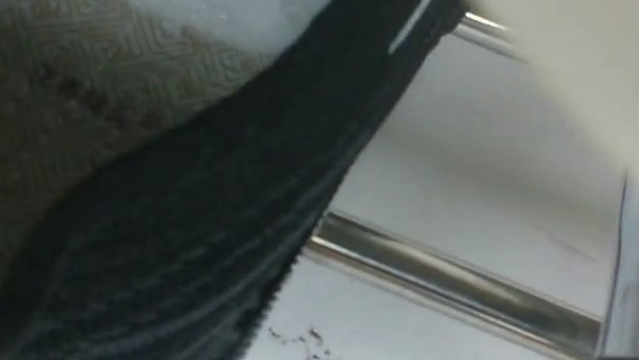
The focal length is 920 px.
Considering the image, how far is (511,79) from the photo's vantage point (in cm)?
26.9

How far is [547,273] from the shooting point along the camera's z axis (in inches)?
9.90

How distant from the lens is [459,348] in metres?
0.24

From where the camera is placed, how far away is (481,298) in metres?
0.25

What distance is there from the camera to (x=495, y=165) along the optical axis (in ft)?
0.85

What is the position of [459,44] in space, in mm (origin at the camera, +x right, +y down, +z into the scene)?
(41, -40, 271)

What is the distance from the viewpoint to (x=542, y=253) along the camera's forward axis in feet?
0.83

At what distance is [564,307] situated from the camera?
24.9 cm

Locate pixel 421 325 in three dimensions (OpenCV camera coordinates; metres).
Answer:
(0.027, 0.039, 0.243)

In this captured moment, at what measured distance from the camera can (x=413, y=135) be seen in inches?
10.25

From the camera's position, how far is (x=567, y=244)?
10.04 inches
